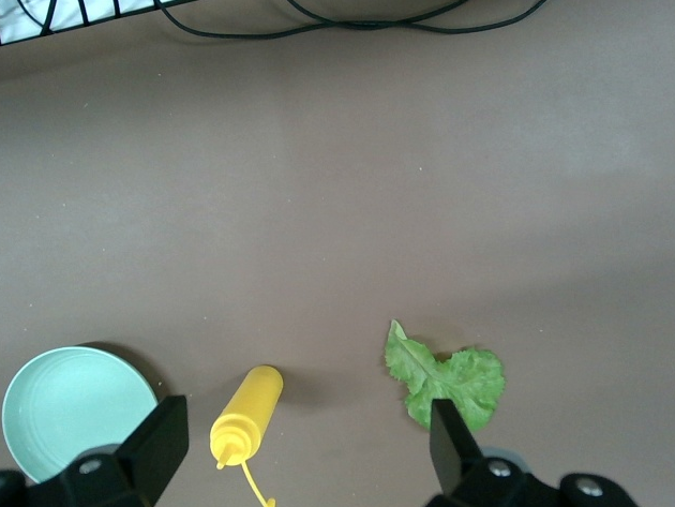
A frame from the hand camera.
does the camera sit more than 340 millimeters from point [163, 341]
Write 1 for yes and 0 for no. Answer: 1
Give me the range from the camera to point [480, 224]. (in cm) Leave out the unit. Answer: 49.3
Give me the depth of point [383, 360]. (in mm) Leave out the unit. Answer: 515
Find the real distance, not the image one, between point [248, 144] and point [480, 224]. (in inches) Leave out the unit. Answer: 11.5
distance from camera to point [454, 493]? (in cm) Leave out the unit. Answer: 9.3
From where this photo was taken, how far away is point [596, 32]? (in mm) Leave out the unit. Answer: 466
